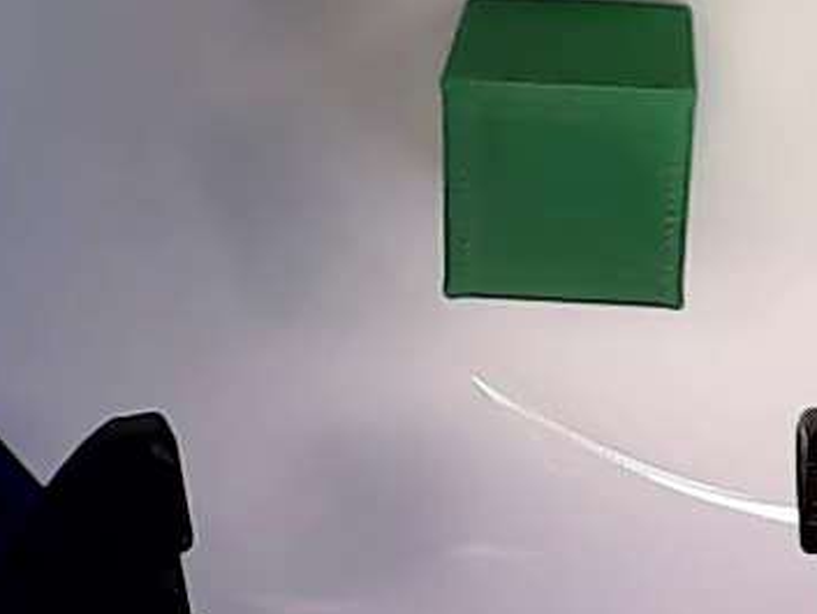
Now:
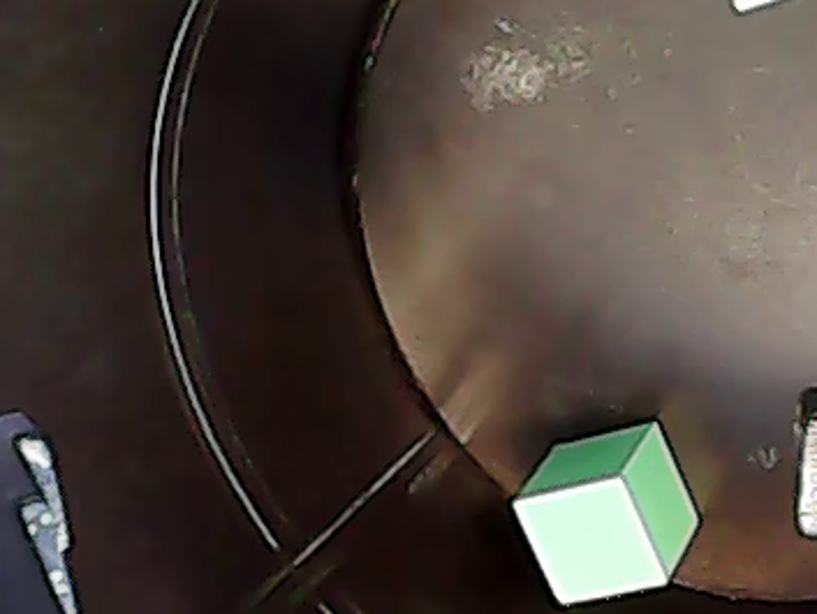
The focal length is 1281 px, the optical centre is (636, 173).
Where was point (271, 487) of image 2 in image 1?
out of view
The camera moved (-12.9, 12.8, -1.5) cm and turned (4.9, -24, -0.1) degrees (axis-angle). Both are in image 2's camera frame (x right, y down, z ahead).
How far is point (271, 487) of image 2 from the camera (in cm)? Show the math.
Same point in image 1: out of view, so can't triangulate
Depth by eye ≈ 23.7 cm
